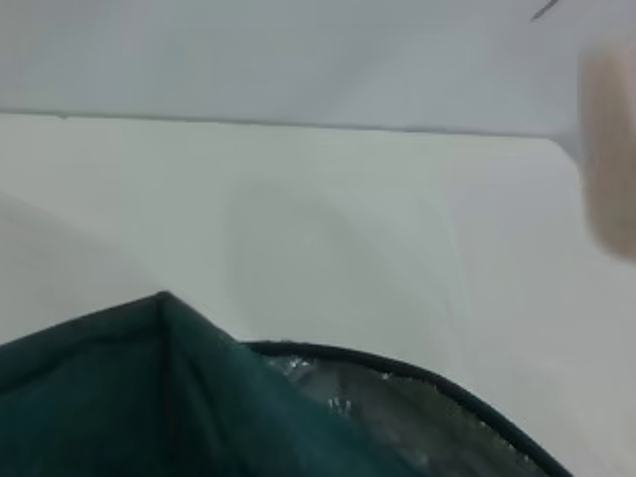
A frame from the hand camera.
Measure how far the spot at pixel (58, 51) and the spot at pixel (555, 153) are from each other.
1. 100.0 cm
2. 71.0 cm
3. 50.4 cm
3. 50.4 cm

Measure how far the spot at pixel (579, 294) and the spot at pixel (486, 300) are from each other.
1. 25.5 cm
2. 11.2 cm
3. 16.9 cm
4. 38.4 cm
2. 11.2 cm

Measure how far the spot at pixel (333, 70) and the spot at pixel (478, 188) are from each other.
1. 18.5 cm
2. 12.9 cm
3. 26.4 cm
1. 18.5 cm

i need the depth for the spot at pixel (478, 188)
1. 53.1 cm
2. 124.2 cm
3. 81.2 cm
3. 81.2 cm

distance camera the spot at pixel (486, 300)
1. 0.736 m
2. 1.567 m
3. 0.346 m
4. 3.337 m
1. 0.736 m

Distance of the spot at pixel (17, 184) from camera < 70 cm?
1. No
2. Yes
2. Yes

